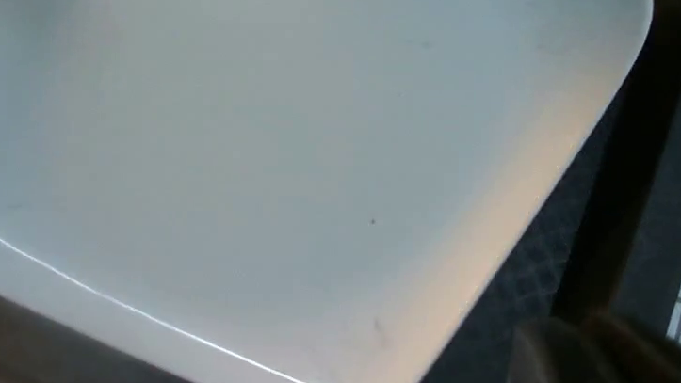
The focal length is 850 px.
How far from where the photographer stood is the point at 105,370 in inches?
13.90

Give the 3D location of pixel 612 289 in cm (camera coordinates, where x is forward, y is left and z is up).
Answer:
(36.8, -11.2, -4.0)

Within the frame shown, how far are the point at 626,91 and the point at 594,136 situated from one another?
0.028m

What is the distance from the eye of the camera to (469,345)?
14.78 inches

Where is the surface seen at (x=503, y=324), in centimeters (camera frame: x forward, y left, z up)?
(37.9, -7.0, -5.7)

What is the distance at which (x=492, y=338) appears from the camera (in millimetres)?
377

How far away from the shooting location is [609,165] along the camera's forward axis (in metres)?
0.399

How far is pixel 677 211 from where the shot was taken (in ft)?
1.241

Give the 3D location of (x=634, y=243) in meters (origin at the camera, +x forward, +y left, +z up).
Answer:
(0.372, -0.122, -0.021)

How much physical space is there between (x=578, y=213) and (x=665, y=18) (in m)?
0.101

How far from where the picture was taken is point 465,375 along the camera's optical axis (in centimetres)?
37.3

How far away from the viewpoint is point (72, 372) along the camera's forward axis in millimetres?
351

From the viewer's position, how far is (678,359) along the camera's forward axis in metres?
0.102

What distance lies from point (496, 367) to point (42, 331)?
19.3cm

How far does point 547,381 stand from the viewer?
0.318 feet
